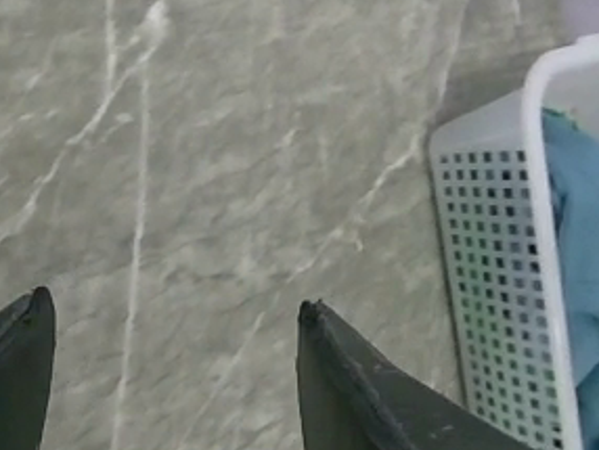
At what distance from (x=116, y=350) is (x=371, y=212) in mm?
191

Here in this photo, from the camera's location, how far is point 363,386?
0.10 m

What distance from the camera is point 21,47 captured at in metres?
0.36

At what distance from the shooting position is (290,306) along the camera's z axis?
0.47 metres

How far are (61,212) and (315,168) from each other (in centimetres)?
16.2

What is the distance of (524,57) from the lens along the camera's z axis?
61.9cm

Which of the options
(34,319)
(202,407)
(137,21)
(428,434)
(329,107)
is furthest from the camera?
(329,107)

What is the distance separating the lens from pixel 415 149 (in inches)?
21.31

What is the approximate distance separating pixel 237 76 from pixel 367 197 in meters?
0.12

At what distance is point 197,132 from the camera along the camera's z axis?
1.404 ft

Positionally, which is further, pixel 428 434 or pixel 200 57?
pixel 200 57

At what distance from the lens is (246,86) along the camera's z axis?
44.9 cm

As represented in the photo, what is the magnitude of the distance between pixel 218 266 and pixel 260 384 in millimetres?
72

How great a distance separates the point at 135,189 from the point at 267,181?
85mm

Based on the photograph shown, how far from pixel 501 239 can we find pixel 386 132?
9.7 cm

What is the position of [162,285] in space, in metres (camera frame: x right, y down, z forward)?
(-0.070, 0.031, 0.413)

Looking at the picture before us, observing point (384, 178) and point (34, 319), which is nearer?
point (34, 319)

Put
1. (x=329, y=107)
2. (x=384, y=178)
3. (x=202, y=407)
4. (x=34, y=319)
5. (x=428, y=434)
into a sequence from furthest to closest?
(x=384, y=178) → (x=329, y=107) → (x=202, y=407) → (x=34, y=319) → (x=428, y=434)

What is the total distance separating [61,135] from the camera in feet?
1.24

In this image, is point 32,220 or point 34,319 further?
point 32,220

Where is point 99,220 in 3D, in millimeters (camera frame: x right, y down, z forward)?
(-97, -2, 390)

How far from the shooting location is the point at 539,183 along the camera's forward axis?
17.56 inches

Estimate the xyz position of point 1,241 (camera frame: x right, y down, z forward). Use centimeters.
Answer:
(-13.4, 0.7, 35.7)
